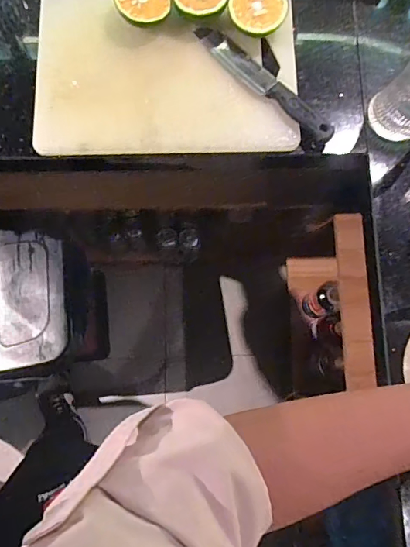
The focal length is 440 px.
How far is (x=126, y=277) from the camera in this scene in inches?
49.38

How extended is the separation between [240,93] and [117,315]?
817 mm

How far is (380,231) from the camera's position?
55.6 centimetres

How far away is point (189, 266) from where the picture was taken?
1.277m

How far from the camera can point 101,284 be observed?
4.050ft

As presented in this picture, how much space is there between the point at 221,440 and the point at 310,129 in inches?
17.33

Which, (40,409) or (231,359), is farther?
(231,359)

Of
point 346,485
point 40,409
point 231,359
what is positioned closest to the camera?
point 346,485

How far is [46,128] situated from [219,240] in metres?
0.744

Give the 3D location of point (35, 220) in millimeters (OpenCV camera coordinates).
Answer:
(-442, -138, 1144)

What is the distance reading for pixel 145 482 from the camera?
0.209 m

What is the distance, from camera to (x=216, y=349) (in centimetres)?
128.1

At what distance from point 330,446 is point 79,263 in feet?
3.383

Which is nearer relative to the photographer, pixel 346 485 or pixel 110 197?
pixel 346 485

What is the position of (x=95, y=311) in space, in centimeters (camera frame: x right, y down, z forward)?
(-30.6, 10.7, 122.8)

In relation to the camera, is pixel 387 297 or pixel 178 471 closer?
pixel 178 471

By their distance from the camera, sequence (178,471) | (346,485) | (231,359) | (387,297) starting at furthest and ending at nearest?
(231,359), (387,297), (346,485), (178,471)

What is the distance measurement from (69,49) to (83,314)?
0.775m

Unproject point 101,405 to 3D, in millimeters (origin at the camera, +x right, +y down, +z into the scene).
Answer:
(-285, 364, 1215)

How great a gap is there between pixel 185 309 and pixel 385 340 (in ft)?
2.619

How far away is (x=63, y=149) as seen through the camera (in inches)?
22.07

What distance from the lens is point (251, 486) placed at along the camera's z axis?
23.3cm

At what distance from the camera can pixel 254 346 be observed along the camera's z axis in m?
1.262
